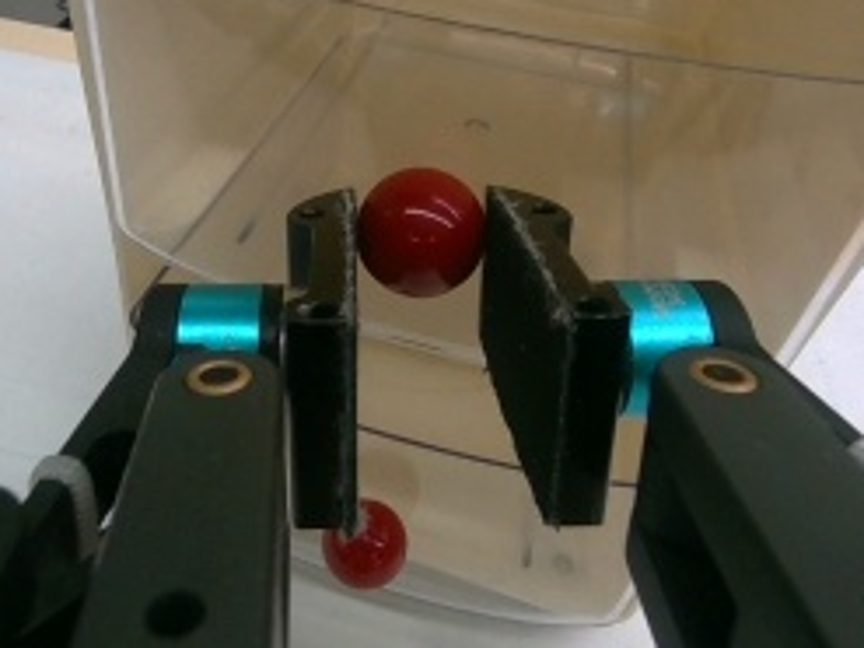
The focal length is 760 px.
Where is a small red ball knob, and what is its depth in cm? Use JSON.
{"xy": [421, 218], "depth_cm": 11.7}
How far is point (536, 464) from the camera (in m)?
0.088
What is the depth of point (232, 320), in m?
0.083
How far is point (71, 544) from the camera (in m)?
0.063
